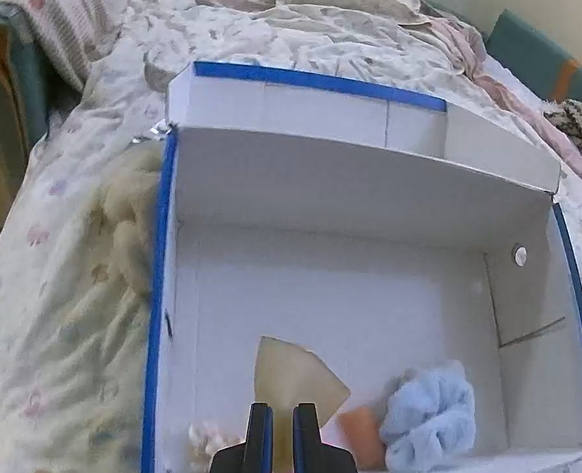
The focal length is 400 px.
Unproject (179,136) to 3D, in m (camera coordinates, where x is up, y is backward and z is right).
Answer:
(0.069, -0.259, -0.074)

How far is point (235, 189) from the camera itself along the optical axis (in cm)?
31.7

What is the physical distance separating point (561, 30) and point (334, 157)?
1520mm

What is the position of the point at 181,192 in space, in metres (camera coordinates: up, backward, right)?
(0.037, -0.315, -0.088)

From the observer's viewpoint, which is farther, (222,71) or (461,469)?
(222,71)

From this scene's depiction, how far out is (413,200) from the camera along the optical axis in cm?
33.6

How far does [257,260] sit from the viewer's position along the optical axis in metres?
0.354

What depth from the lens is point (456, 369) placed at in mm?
314

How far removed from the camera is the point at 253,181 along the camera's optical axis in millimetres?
309

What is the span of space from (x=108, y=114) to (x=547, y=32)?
5.188ft

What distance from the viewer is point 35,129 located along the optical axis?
1.519ft

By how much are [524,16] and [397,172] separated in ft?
5.285

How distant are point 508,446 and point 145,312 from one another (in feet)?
1.240

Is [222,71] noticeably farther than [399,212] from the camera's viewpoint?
Yes

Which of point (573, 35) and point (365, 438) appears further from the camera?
point (573, 35)

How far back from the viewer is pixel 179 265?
1.105 feet

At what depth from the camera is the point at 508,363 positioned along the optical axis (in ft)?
1.143

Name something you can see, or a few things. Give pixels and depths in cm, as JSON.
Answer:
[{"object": "box", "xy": [351, 283], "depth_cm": 36.3}]
